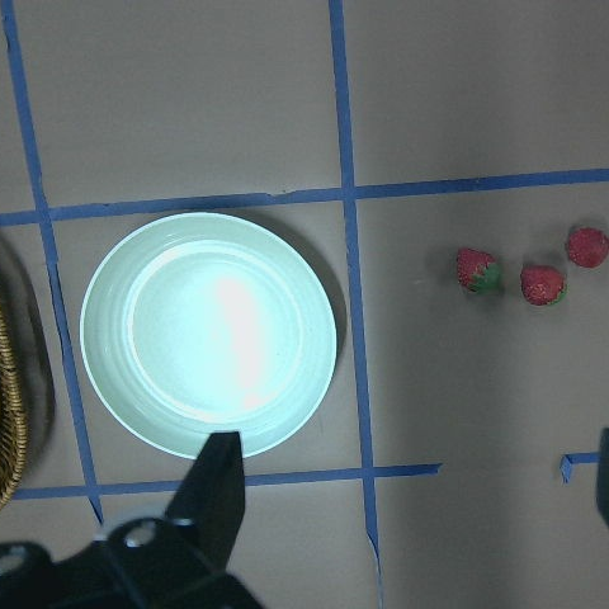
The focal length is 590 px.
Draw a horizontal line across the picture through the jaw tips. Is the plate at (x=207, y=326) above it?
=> Yes.
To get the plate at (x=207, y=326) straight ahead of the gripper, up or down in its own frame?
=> Down.
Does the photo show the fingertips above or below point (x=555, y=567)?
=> Above.
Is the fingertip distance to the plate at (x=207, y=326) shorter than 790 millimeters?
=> Yes.
